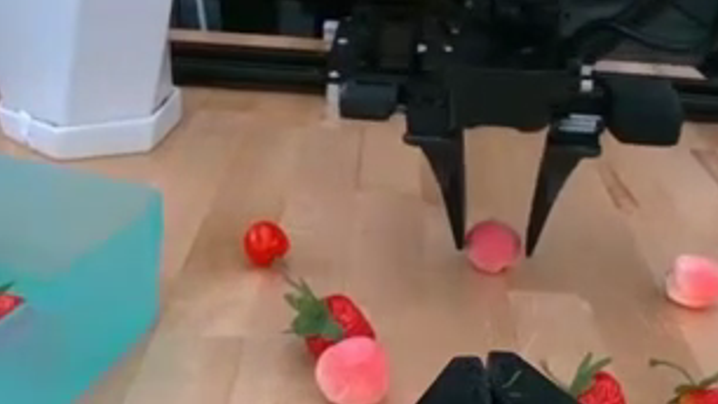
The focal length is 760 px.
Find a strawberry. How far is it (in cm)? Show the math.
Location: (327, 318)
Edge pixels: (292, 323), (351, 301)
Span in pixels = sqrt((351 - 292)^2 + (323 - 301)^2) = 63 px
Actual span: about 3.1 cm
Depth = focal length * actual span / span in pixels = 760 * 3.1 / 63 = 37.4 cm
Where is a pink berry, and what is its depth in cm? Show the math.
Location: (353, 362)
Edge pixels: (315, 374), (388, 374)
Span in pixels = 388 - 315 = 73 px
Actual span: about 3.3 cm
Depth = focal length * actual span / span in pixels = 760 * 3.3 / 73 = 34.4 cm
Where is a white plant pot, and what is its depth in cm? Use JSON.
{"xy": [76, 10], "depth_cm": 48.9}
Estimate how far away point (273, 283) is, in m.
0.436
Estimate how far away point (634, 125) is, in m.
0.400
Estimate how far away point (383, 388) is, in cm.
35.1
